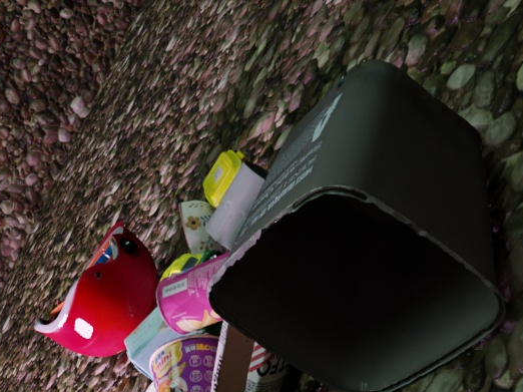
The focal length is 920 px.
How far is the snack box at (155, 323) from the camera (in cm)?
122.4
